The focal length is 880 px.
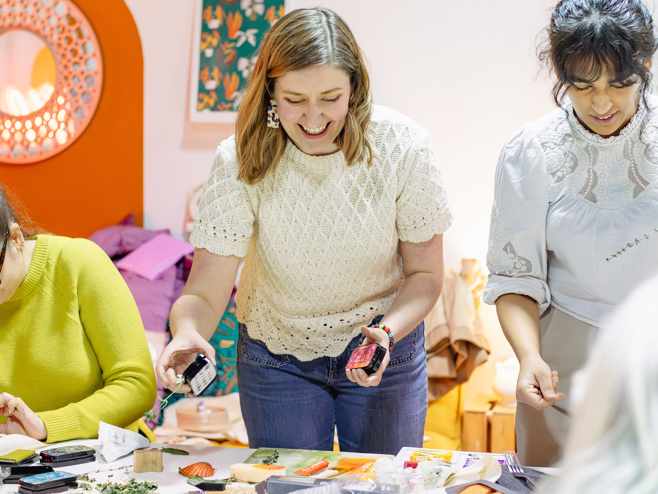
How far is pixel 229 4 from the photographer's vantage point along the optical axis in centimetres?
400

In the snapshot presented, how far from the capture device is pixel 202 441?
10.7ft

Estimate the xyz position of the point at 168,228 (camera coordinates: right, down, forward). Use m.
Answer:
(-0.77, -0.09, 4.14)

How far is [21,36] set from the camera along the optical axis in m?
4.17

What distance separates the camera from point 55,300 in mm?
2142

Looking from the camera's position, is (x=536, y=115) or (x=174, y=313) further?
(x=536, y=115)

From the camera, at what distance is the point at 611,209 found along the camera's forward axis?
1899mm

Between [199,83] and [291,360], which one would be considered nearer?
[291,360]

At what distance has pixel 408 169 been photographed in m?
2.03

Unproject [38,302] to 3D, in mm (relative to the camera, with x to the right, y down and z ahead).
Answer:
(-720, 138, 2131)

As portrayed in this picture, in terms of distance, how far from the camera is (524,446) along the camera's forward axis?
78.7 inches

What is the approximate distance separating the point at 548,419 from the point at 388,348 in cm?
41

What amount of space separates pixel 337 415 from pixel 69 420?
623 mm

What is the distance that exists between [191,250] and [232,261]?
1.79m

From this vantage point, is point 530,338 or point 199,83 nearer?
point 530,338

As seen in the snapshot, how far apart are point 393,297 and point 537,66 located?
6.28 ft

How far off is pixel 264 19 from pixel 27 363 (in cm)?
234

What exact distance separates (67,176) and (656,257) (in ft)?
9.99

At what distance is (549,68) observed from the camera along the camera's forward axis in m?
2.04

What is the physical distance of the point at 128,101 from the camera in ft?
13.5

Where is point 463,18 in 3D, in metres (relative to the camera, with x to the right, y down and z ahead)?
(0.58, -0.99, 3.87)
